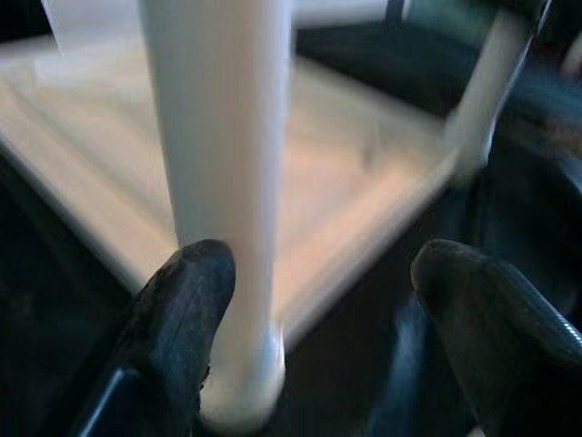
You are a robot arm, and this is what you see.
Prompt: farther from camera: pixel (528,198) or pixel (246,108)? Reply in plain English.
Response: Probably pixel (528,198).

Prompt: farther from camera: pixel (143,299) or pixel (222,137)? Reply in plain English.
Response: Probably pixel (222,137).

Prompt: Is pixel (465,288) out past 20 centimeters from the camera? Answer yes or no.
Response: no

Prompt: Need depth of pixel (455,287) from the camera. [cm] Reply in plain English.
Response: The depth is 8.3 centimeters.

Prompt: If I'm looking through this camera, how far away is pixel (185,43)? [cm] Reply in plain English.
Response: Roughly 8.4 centimeters from the viewpoint.

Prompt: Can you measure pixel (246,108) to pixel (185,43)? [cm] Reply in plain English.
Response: That's roughly 2.0 centimeters.

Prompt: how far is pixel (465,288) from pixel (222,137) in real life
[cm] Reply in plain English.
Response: Best guess: 6.7 centimeters.

